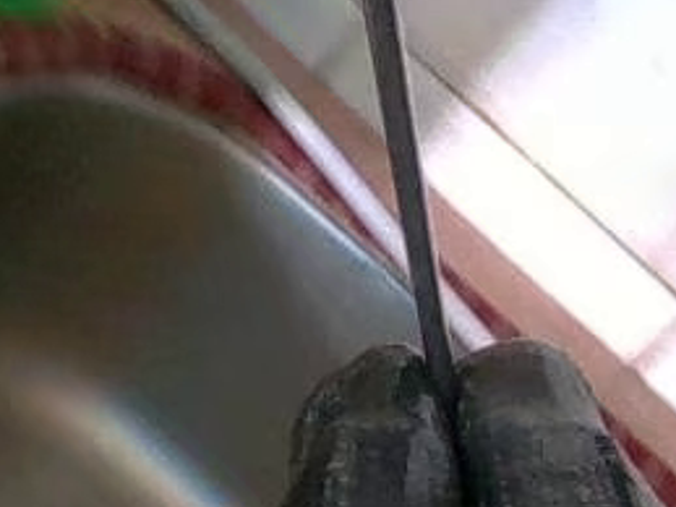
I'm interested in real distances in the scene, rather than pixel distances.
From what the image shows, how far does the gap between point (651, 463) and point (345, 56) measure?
213mm

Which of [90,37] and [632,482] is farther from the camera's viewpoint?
[90,37]

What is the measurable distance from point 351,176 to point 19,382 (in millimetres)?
151

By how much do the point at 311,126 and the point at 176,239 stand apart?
0.07 m

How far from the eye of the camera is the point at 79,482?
1.320ft

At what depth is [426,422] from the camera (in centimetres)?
8.0

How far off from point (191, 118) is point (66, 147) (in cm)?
4.7

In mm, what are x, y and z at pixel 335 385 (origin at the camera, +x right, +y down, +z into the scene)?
(0, 11, 86)

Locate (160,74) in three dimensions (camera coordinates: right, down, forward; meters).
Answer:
(-0.064, -0.063, 0.377)

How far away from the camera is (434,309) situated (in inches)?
3.91

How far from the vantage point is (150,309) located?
402mm

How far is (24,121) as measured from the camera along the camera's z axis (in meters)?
0.33

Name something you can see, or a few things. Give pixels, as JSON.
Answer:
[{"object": "thin metal handle", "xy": [374, 48]}]

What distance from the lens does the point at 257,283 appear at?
395 millimetres

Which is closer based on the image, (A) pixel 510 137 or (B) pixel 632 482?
(B) pixel 632 482

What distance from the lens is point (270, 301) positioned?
0.40 meters

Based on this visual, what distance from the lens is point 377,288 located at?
0.38m
